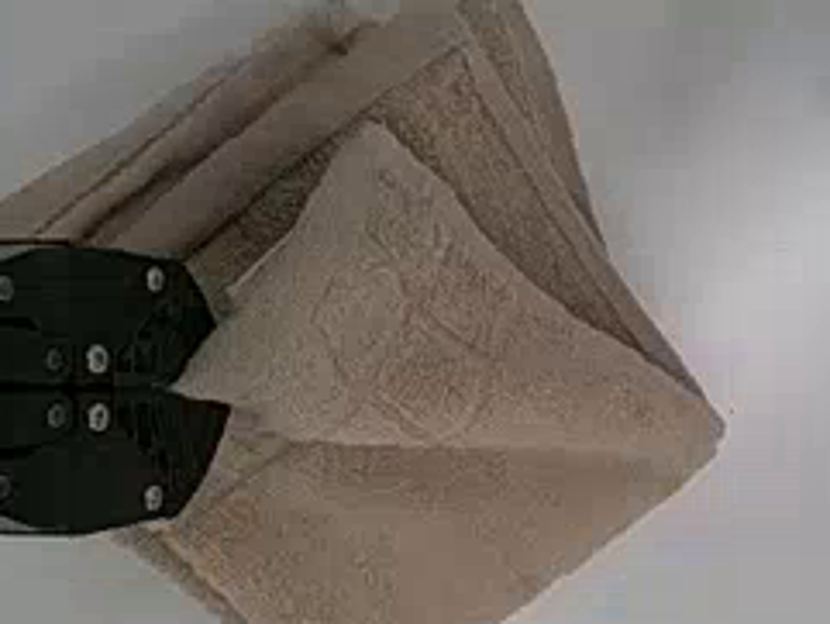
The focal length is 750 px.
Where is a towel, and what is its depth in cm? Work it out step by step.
Pixel: (514, 474)
Endpoints: (219, 71), (498, 622)
Apparent size = √((498 - 219)² + (622 - 71)²) = 618 px
Real size ≈ 21.1 cm
Depth = focal length × real size / apparent size = 750 × 21.1 / 618 = 25.6 cm
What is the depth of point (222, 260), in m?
0.235
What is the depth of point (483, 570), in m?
0.276
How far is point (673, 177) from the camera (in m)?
0.305
